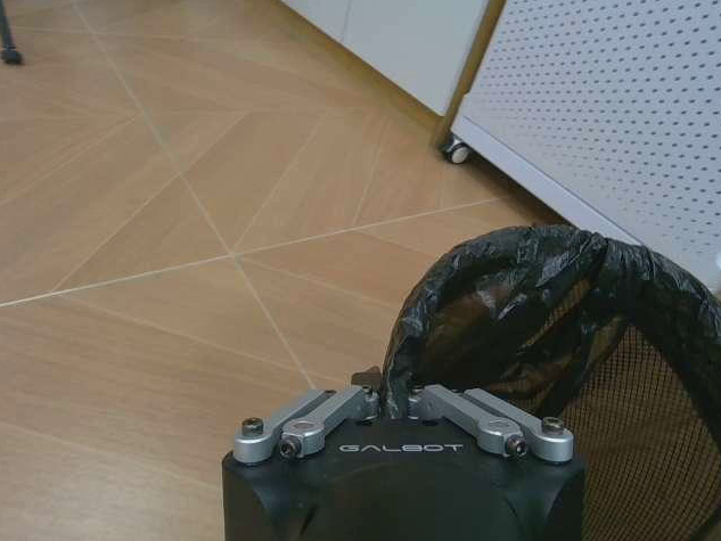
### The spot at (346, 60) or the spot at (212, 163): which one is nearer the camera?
the spot at (212, 163)

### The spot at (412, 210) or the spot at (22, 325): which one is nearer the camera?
the spot at (22, 325)

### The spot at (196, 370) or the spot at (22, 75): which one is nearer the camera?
the spot at (196, 370)

